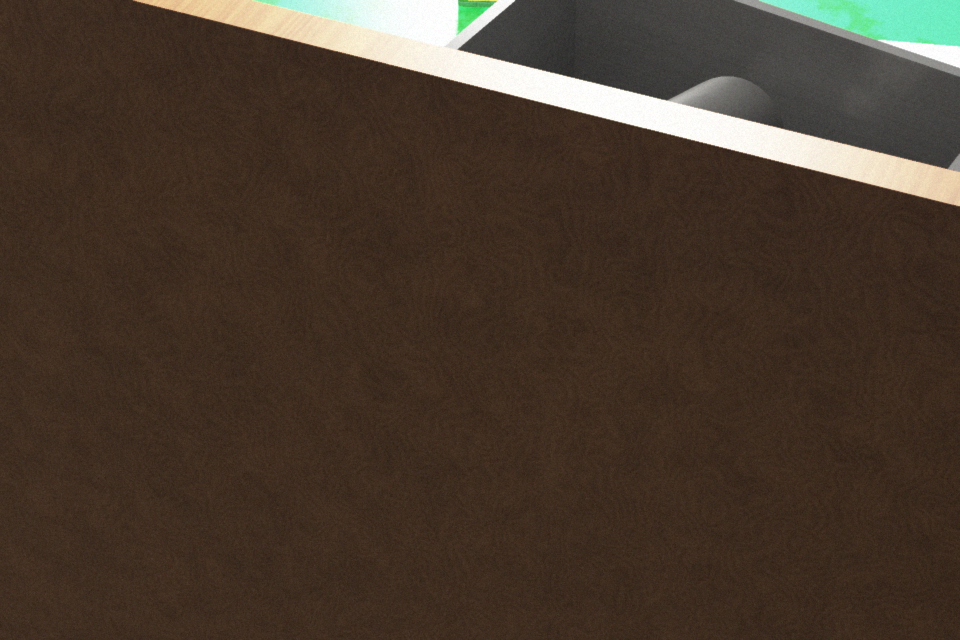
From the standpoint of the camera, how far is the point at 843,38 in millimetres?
1283

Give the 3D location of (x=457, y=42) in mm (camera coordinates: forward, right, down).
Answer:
(1288, -17, -206)

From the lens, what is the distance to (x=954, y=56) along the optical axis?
155.3 centimetres

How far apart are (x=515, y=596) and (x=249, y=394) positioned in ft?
0.590

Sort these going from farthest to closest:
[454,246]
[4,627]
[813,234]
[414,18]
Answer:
[414,18] > [4,627] > [454,246] > [813,234]

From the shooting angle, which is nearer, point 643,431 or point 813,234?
point 813,234

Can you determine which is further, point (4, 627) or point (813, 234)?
point (4, 627)

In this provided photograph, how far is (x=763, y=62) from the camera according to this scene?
1.340m

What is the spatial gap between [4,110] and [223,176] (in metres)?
0.123

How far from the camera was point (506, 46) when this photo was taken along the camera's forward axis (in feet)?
4.411

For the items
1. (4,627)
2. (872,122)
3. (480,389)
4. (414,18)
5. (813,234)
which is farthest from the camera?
(414,18)

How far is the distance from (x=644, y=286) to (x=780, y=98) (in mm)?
650

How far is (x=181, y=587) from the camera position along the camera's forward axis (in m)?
1.080

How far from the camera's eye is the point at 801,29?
130.1 centimetres

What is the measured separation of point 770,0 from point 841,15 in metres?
0.068

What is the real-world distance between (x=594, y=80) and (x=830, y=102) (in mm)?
219

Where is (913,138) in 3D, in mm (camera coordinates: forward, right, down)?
(1301, 326, -136)

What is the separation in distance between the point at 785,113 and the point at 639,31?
0.448ft

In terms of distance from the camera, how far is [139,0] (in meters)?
0.760

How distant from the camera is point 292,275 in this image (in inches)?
32.96

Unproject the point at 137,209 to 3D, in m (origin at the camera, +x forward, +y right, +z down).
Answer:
(0.854, -0.169, -0.054)

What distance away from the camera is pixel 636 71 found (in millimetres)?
1423
